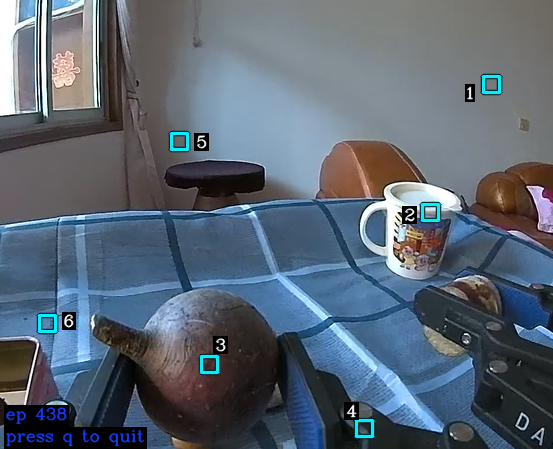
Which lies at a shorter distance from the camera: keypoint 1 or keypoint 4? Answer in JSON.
{"result": "keypoint 4"}
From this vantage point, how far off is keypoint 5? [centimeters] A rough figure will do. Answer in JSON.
{"result_cm": 258}
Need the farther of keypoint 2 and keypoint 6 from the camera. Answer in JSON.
{"result": "keypoint 2"}
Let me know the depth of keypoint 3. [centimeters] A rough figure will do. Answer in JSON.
{"result_cm": 9}
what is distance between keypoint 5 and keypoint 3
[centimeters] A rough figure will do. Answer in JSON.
{"result_cm": 267}
